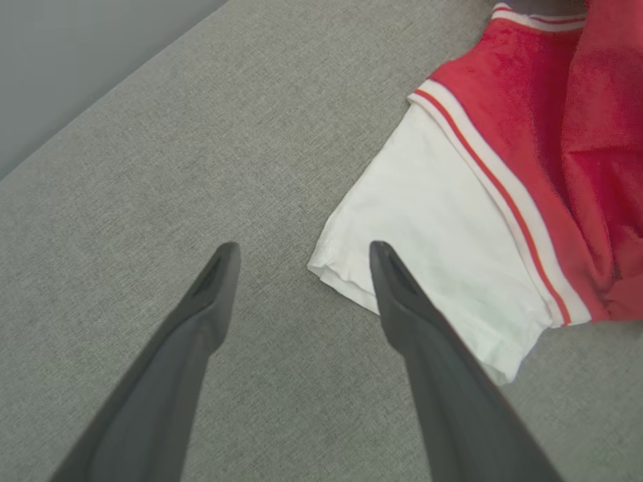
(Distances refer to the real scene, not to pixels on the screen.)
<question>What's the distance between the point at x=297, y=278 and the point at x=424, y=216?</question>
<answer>0.083m</answer>
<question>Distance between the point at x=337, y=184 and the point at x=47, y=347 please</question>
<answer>0.204m</answer>
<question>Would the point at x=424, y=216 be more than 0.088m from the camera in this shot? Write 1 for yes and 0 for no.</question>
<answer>1</answer>
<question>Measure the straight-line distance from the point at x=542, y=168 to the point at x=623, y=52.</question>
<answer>0.065m</answer>
